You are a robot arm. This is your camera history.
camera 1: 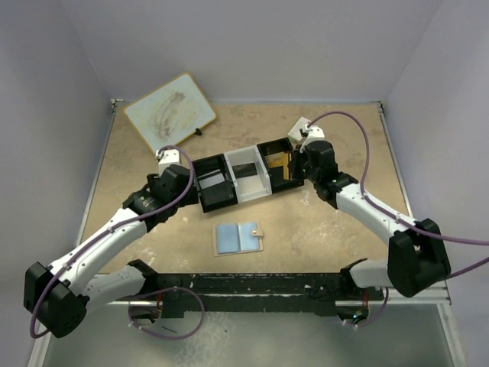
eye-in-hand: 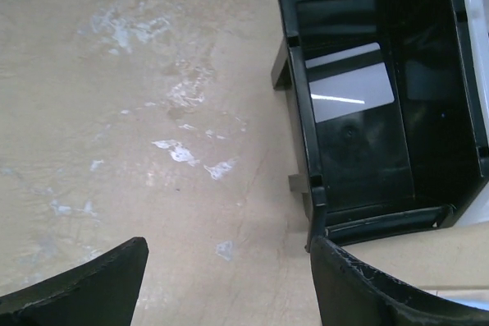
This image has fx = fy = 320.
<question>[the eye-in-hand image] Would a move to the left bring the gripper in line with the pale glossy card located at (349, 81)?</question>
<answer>No</answer>
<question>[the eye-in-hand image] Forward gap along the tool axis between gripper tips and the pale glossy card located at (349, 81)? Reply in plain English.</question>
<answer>Estimated 174 millimetres.</answer>
